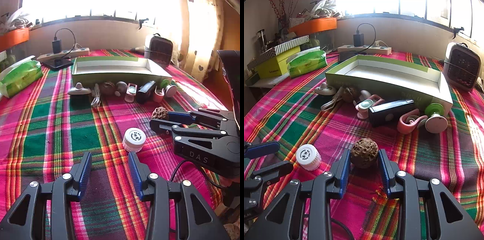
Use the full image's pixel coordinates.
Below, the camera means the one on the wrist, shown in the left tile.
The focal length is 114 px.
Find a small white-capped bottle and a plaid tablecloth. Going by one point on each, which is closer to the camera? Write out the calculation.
Small white-capped bottle: at (134, 139), depth ~ 13.1 cm
Plaid tablecloth: at (40, 129), depth ~ 15.3 cm
Depths: 13.1 < 15.3
Answer: small white-capped bottle
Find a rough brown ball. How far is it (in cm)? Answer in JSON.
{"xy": [159, 113], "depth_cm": 16.1}
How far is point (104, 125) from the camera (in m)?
0.17
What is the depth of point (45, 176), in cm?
10.8
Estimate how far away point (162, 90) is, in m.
0.22
